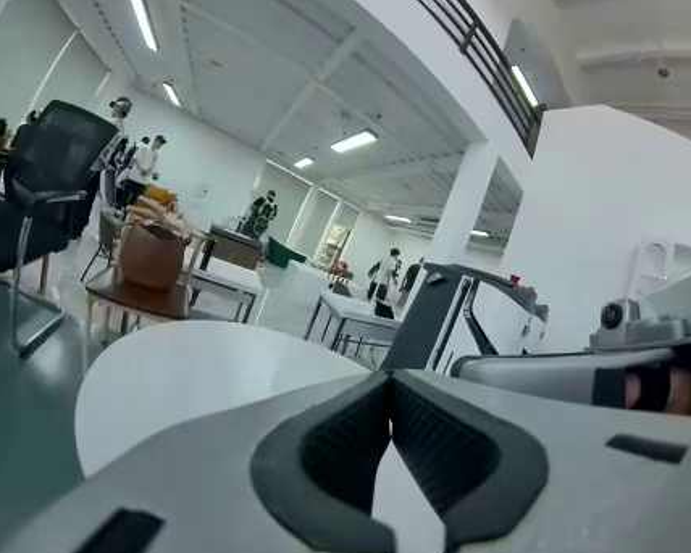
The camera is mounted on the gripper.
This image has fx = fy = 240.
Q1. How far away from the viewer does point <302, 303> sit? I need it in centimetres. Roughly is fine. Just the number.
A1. 434

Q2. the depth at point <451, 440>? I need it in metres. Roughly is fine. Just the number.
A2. 0.07

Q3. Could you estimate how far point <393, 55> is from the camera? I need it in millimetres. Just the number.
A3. 1394

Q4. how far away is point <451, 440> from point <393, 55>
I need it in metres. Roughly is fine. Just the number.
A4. 2.20

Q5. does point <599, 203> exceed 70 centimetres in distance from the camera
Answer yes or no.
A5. Yes

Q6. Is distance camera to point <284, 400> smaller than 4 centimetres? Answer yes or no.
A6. No

